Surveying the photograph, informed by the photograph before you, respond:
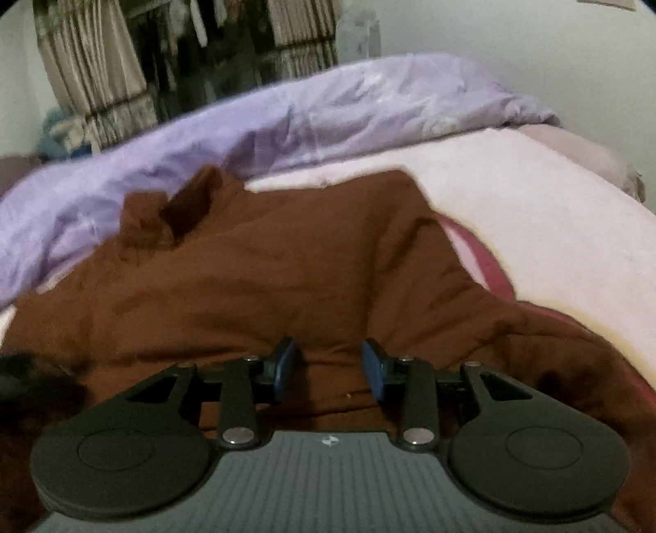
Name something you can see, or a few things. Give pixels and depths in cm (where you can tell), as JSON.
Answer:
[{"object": "jacket", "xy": [286, 279]}, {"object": "pale pink sheet", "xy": [533, 213], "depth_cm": 22.8}]

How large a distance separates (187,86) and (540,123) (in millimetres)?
3186

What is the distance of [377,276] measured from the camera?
0.162 metres

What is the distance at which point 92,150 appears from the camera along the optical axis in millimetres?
1511

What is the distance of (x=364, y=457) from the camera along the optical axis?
0.168 ft

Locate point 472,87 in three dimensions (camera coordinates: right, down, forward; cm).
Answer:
(28.3, -37.3, 47.9)

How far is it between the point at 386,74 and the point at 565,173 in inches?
16.38

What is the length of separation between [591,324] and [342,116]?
0.386 metres

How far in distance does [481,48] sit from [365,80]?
40.29 inches

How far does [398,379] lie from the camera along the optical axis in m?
0.094

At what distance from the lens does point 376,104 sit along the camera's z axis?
0.400 metres

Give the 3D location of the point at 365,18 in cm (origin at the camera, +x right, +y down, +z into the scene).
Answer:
(24.3, -179.2, 156.6)

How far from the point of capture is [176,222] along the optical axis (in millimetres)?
272

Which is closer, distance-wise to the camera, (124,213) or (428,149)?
(124,213)

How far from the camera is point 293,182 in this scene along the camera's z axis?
0.343m

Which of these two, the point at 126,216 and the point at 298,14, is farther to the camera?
the point at 298,14

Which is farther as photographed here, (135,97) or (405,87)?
(135,97)

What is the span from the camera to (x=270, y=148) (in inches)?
15.52
